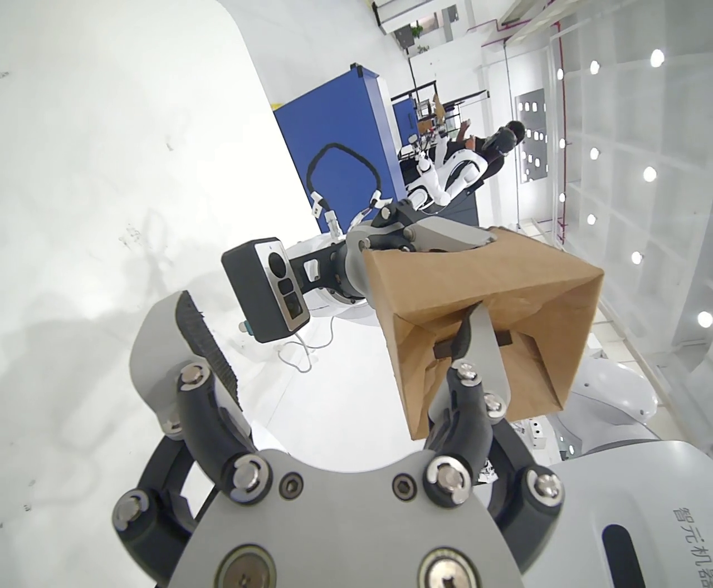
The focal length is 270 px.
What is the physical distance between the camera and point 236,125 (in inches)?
17.20

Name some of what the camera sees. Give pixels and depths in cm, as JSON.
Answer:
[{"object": "carton", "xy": [501, 290], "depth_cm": 11.3}]

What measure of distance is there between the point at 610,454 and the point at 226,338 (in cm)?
48.4

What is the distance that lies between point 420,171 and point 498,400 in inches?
92.68

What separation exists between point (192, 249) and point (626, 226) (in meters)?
7.543

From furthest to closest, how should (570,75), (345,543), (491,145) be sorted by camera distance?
(570,75) → (491,145) → (345,543)

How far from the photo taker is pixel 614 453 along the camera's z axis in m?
0.269

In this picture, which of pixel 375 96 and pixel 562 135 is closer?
pixel 375 96

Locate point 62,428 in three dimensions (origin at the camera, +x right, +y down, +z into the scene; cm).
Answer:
(-23.4, 10.4, 19.9)

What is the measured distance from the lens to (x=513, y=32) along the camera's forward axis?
5401 millimetres

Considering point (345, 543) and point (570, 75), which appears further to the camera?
point (570, 75)

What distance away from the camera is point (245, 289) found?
6.75 inches

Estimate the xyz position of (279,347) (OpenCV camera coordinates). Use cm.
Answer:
(-11.7, 8.0, 46.2)

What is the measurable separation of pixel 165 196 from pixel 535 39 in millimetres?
8800

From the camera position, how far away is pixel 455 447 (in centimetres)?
6.8

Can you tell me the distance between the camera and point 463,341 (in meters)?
0.107

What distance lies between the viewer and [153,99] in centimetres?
30.9

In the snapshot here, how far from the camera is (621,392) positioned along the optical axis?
34.1cm
